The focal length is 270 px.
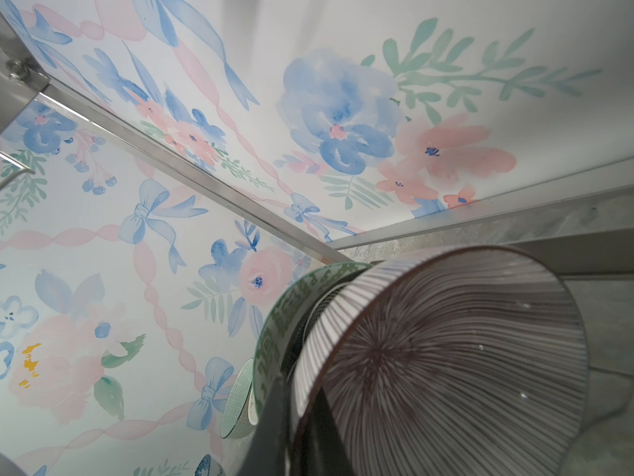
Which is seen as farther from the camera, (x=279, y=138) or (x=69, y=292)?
(x=69, y=292)

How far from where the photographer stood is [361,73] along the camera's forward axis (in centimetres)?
22.6

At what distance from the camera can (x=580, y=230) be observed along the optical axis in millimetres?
179

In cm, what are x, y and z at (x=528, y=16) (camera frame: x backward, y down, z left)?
(-15.5, -11.3, -11.4)

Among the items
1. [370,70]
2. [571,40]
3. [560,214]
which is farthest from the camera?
[370,70]

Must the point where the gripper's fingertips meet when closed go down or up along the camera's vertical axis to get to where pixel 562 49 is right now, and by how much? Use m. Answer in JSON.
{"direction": "up", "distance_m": 0.149}

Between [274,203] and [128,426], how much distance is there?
525 millimetres

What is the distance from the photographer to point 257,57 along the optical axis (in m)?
0.26

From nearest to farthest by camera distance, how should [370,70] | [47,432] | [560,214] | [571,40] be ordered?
[571,40], [560,214], [370,70], [47,432]

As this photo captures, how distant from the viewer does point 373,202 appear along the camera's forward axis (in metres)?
0.39

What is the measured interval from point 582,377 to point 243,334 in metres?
0.61

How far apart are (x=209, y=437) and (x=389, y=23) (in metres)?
0.73

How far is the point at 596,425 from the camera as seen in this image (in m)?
0.13

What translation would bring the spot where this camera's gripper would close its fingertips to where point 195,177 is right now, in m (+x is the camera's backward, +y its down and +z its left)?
(-0.097, -0.093, 0.083)

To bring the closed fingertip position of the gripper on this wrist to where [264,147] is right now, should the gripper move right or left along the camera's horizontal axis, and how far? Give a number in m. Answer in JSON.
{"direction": "left", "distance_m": 0.074}

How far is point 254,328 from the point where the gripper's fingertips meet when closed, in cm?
58.3

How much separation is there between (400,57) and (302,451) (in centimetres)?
23.0

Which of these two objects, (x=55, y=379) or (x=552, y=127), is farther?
(x=55, y=379)

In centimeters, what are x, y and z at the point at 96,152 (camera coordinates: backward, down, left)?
(-55.0, -17.8, 48.6)

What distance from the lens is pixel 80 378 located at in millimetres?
489

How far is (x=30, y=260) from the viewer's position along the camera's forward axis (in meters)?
0.48

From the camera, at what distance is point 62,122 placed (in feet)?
1.75

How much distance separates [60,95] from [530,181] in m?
0.36

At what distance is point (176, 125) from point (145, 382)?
1.621 feet

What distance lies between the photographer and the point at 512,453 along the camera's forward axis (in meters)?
0.11

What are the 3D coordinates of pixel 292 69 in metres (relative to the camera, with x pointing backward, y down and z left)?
(-0.254, -0.151, 0.025)

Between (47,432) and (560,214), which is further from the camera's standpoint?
(47,432)
